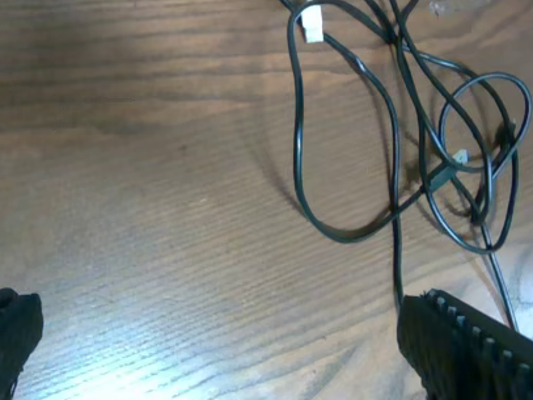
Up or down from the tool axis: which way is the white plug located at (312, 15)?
Move the gripper up.

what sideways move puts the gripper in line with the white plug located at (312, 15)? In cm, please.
Should be 6.9 cm right.

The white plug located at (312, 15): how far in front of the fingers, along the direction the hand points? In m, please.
0.275 m along the approach axis.

